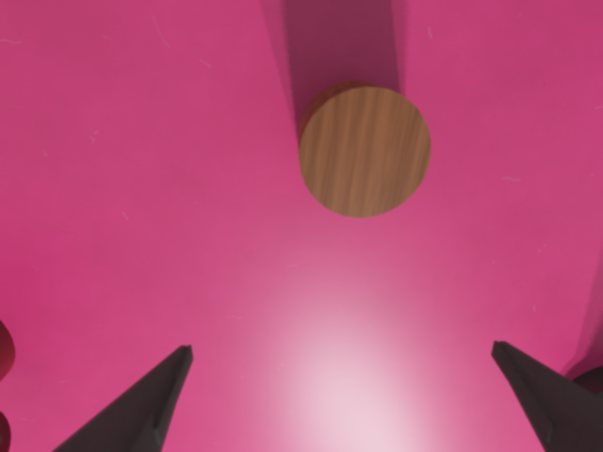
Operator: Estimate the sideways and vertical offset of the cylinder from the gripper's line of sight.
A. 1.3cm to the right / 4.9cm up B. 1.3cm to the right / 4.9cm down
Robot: A. 1.3cm to the right / 4.9cm up
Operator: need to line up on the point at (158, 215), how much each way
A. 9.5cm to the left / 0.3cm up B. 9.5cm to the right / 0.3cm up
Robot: A. 9.5cm to the left / 0.3cm up
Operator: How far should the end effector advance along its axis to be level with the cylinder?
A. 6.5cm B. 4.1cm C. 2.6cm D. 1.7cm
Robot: A. 6.5cm
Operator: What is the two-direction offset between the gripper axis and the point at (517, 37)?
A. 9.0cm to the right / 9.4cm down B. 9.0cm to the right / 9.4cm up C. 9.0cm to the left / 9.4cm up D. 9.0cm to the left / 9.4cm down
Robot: B. 9.0cm to the right / 9.4cm up
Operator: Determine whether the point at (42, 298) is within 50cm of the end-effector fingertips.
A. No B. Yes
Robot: B. Yes
